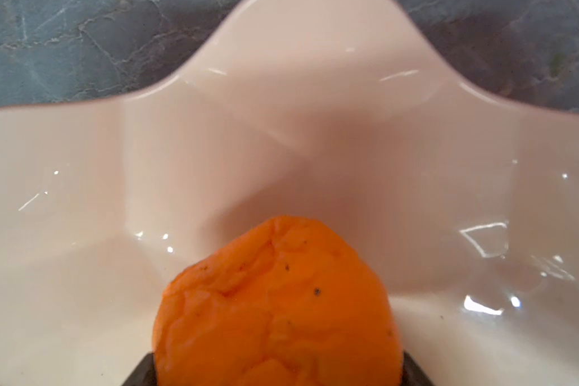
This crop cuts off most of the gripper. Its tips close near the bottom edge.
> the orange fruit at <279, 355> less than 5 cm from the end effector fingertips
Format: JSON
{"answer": true}
